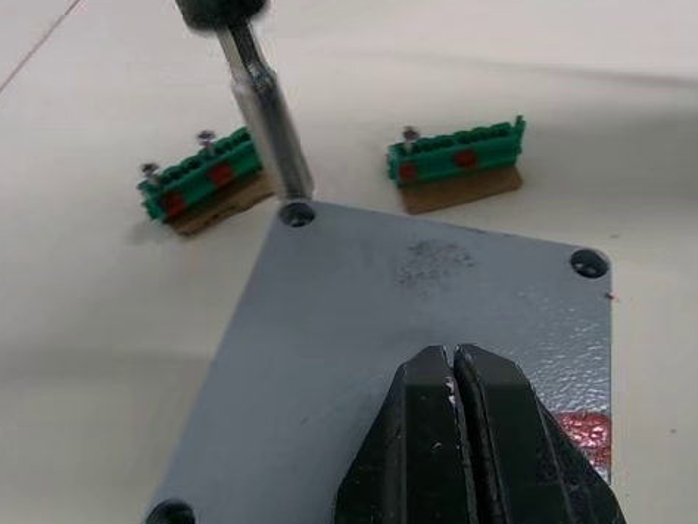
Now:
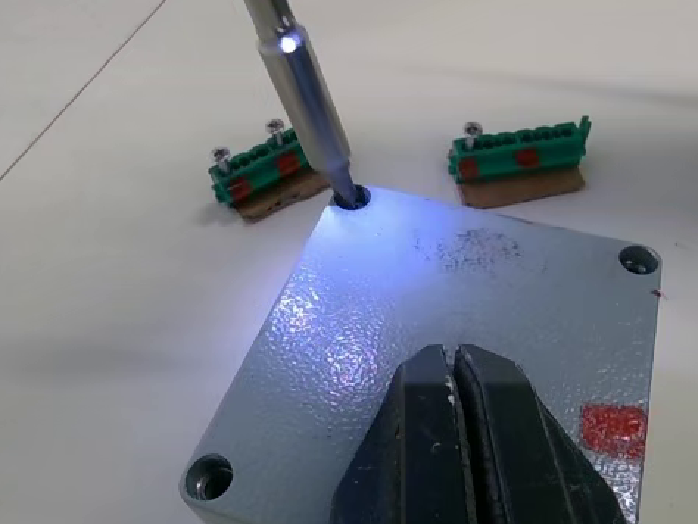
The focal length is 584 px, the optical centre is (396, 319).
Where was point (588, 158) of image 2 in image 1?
[524, 156]
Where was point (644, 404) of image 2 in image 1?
[606, 409]
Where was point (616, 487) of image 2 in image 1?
hidden
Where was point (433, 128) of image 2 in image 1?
[369, 130]
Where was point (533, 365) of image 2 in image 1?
hidden
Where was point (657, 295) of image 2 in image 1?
[609, 298]
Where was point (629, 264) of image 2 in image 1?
[580, 267]
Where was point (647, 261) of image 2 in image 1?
[596, 263]
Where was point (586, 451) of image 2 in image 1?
hidden
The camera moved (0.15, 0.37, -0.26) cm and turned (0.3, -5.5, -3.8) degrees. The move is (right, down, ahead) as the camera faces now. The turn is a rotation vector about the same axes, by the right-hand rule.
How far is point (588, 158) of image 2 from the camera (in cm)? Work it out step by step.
Match in image 1: (524, 156)
Lens distortion: small
With the camera's turn undone = (524, 156) rotated by (-0.3, 5.5, 3.8) degrees = (595, 166)
Disparity in y = 166 - 158 = 8 px, too small to triangulate
Estimated depth: about 20.5 cm
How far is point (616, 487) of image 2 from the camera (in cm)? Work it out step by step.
Match in image 1: hidden, so can't triangulate
Estimated depth: about 9.3 cm
